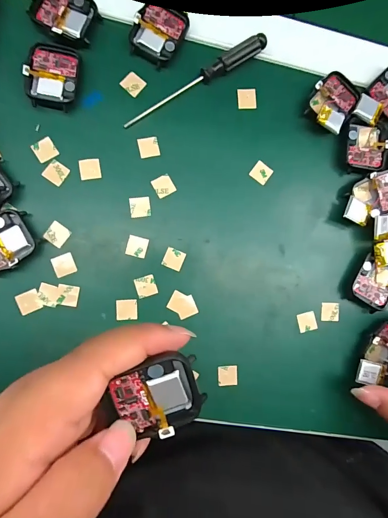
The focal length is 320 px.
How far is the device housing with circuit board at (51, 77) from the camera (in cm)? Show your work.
Opposite edges: (51, 44), (51, 108)
Actual size across the view ≈ 4.8 cm
Size in pixels = 108 − 44 = 64 px
Distance from the camera = focal length × actual size / size in pixels = 320 × 4.8 / 64 = 24.0 cm
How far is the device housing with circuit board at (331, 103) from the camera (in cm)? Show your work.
Opposite edges: (346, 78), (318, 123)
Actual size across the view ≈ 4.4 cm
Size in pixels = √((346 − 318)² + (123 − 78)²) = 53 px
Distance from the camera = focal length × actual size / size in pixels = 320 × 4.4 / 53 = 26.6 cm
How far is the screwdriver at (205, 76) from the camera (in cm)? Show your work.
Opposite edges: (123, 126), (267, 39)
Actual size across the view ≈ 13.3 cm
Size in pixels = √((267 − 123)² + (126 − 39)²) = 168 px
Distance from the camera = focal length × actual size / size in pixels = 320 × 13.3 / 168 = 25.3 cm
